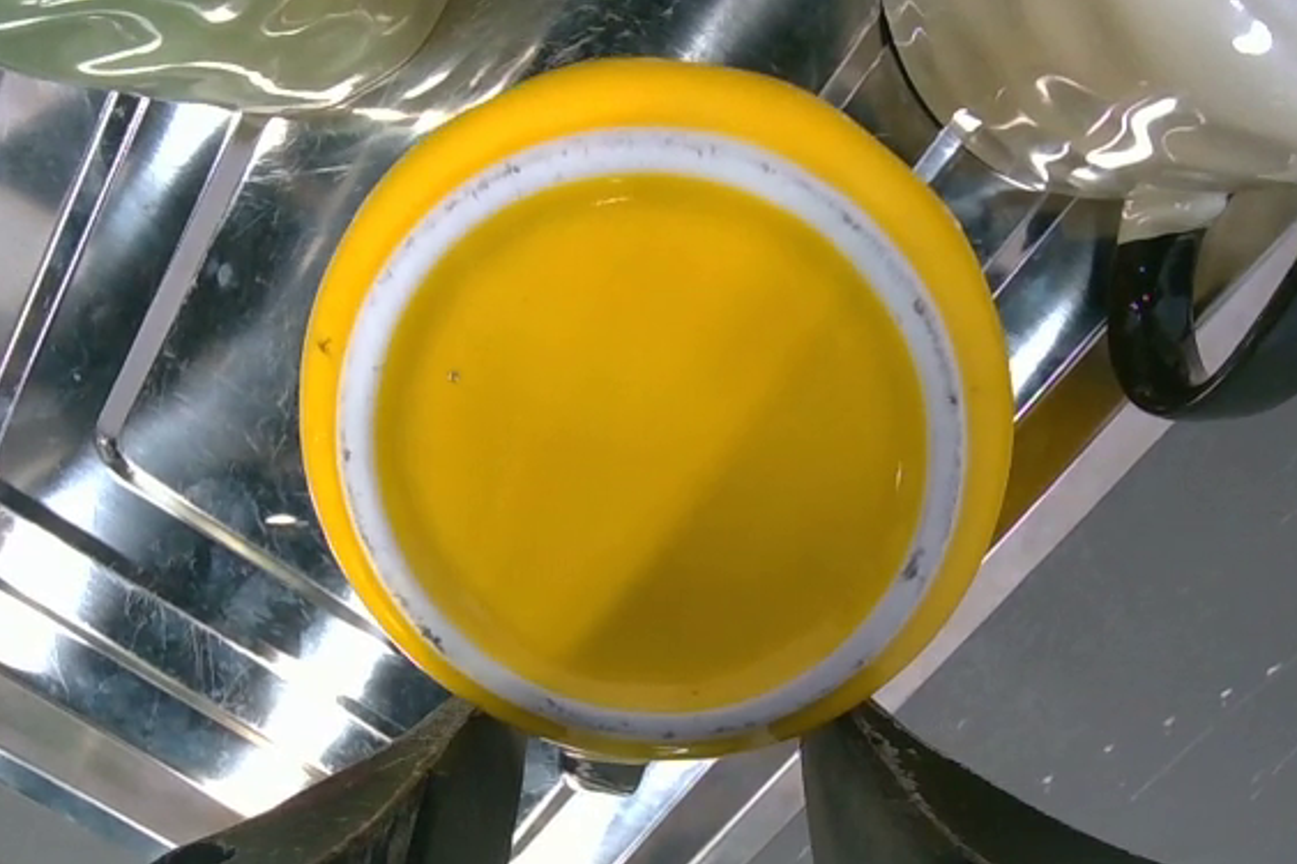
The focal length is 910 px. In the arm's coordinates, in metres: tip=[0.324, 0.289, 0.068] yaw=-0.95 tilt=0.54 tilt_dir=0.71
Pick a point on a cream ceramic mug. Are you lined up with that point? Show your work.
Cream ceramic mug: pixel (1159, 102)
Where the gripper would land: (678, 573)
Error right in the image ≈ 0.052 m
Error up in the image ≈ 0.083 m
Image right, in the arm's axes = (cos(yaw), sin(yaw)) = (cos(-0.95), sin(-0.95)) = (0.582, -0.813)
Image up, in the arm's axes = (-sin(yaw), cos(yaw)) = (0.813, 0.582)
Move = error right * image right + error up * image up = 0.052 * (0.582, -0.813) + 0.083 * (0.813, 0.582) = (0.098, 0.006) m
Target = tip + move = (0.324, 0.289) + (0.098, 0.006) = (0.422, 0.295) m
Length of the move = sqrt(0.098^2 + 0.006^2) = 0.098 m
Lined up (within 0.02 m)? 0.098 >= 0.02, so no
